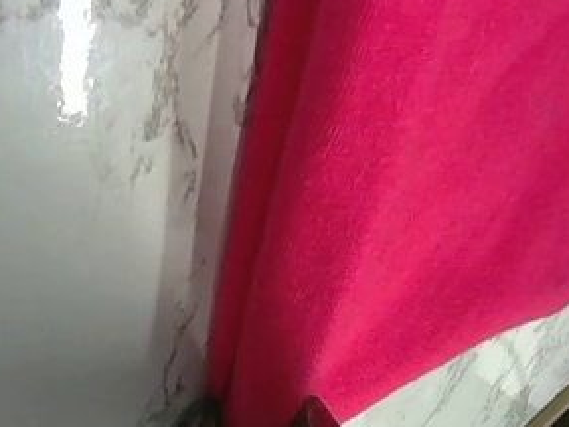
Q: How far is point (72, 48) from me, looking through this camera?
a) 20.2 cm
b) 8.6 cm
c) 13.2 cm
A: b)
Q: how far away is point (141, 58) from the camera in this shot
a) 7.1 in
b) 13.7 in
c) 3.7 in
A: c)
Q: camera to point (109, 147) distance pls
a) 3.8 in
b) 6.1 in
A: a)
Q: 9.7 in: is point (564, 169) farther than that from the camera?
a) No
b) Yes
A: a)
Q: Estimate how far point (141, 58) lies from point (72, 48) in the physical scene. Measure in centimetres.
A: 1.0 cm.
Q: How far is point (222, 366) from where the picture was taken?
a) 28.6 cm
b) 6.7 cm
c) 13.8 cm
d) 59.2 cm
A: c)
